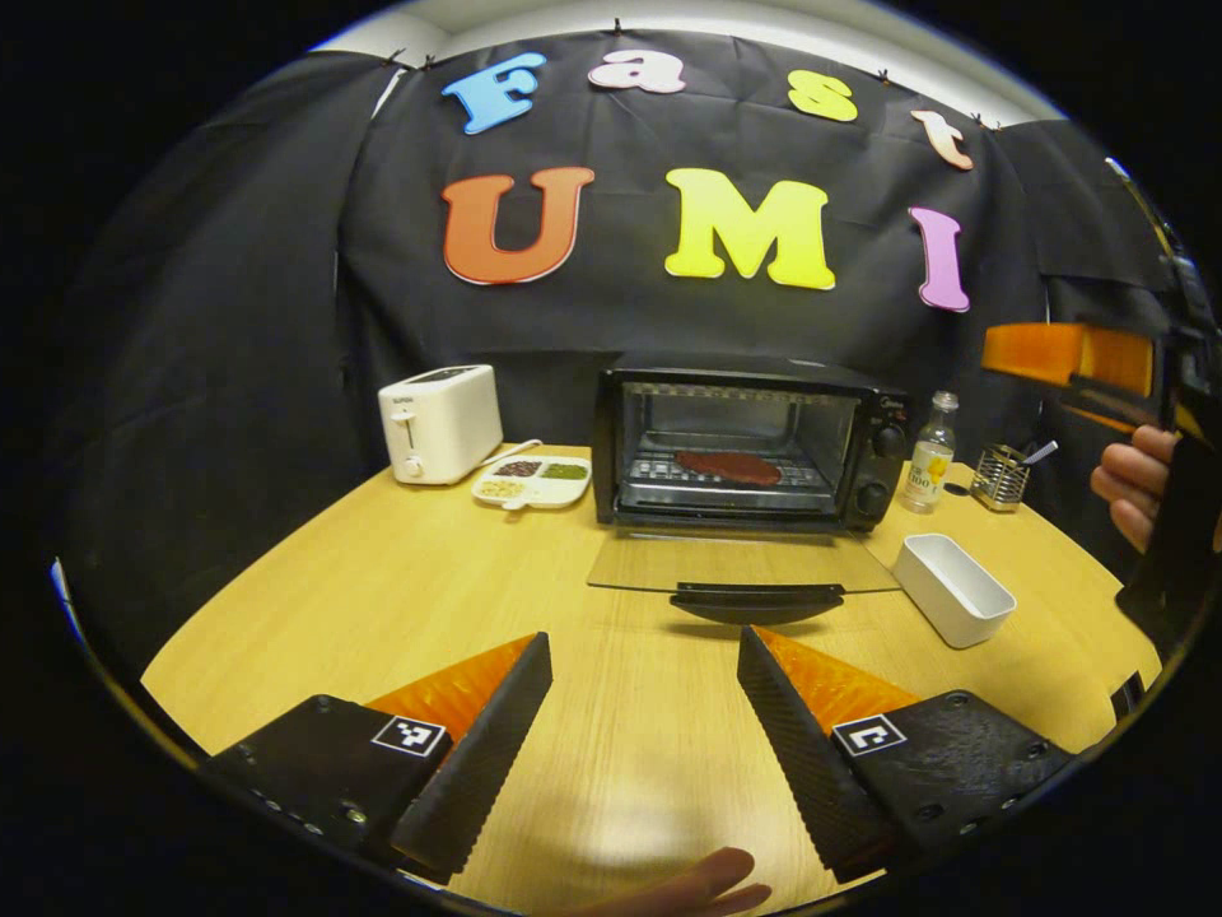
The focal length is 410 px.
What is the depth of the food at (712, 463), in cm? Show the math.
True size ≈ 13.1 cm
Edges: (675, 458), (780, 473)
Size in pixels = √((780 − 675)² + (473 − 458)²) = 106 px
Distance = focal length × true size ÷ size in pixels = 410 × 13.1 ÷ 106 = 50.7 cm
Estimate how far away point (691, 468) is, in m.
0.486
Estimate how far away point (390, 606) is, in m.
0.293
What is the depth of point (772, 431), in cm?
64.1
